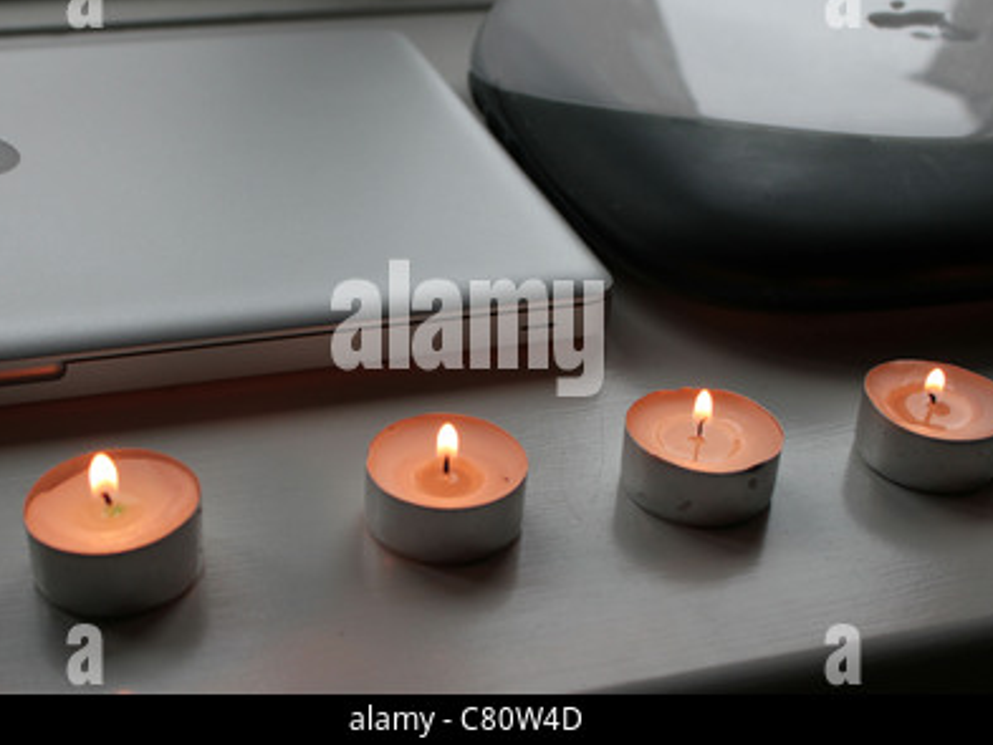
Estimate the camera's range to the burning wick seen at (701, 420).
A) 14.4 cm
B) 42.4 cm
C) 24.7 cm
B
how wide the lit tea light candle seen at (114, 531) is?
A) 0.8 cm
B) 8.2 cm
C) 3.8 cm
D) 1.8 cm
C
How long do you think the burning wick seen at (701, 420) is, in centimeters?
1.6 cm
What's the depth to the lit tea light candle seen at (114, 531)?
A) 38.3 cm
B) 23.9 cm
A
